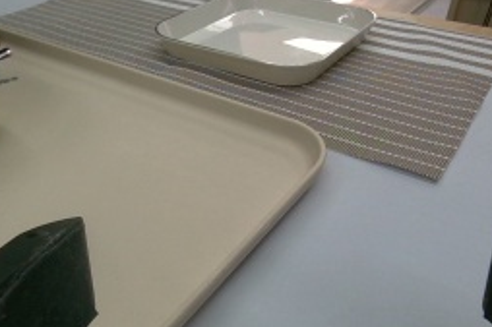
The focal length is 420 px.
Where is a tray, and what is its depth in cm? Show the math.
Position in the image: (260, 33)
Opposite edges: (175, 17), (348, 51)
Span in the image = √((348 − 175)² + (51 − 17)²) = 176 px
Physical span ≈ 15.3 cm
Distance from the camera = focal length × physical span ÷ span in the image = 420 × 15.3 ÷ 176 = 36.5 cm
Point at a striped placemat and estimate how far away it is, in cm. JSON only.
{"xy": [392, 103], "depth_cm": 28.6}
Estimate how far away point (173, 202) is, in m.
0.21
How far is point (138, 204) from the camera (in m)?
0.21
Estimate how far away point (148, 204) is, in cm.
20.9
